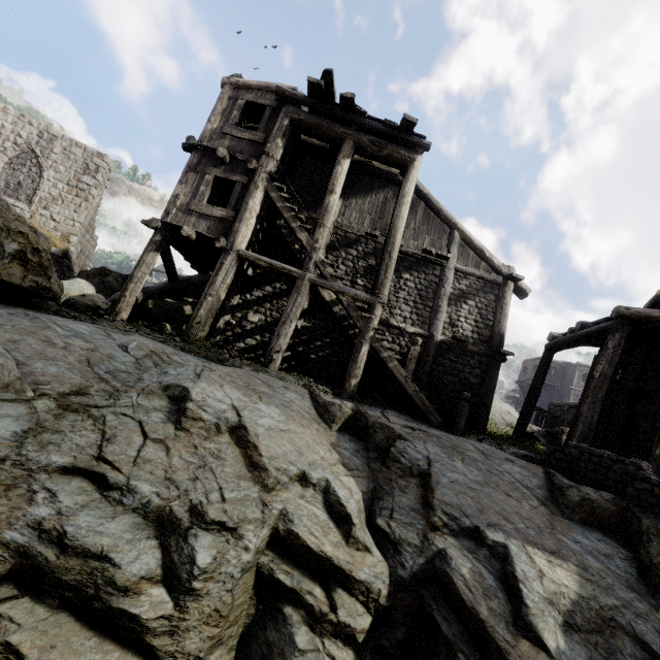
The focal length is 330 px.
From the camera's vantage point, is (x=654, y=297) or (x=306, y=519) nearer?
(x=306, y=519)

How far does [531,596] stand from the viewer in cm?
457

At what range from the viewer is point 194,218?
1009cm

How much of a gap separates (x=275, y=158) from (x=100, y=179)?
13.9 metres

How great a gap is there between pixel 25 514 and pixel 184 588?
1.99 meters

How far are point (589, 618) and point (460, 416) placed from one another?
535cm

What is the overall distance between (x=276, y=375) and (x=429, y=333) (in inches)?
244

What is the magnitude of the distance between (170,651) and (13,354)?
13.9 feet

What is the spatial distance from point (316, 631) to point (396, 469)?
312 cm

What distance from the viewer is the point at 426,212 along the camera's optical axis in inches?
511

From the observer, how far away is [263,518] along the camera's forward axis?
4770 mm

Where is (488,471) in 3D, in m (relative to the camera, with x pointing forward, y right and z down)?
(6.83, 3.28, 2.93)

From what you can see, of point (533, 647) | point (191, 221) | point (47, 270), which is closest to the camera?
point (533, 647)

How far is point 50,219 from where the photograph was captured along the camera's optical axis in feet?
56.5

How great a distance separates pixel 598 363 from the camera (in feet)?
33.6

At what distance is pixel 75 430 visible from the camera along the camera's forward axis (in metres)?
4.51

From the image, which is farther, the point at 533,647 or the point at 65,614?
the point at 533,647

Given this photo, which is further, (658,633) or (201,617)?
(658,633)

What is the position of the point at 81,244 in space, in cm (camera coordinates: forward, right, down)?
(1967, -1478, -507)

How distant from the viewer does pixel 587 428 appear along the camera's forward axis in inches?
387

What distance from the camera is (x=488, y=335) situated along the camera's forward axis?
1243 cm

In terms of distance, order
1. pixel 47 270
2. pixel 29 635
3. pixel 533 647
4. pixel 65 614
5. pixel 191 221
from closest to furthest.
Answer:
pixel 29 635 → pixel 65 614 → pixel 533 647 → pixel 47 270 → pixel 191 221

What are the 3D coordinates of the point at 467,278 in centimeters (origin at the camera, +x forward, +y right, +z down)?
(1273, 531, -197)
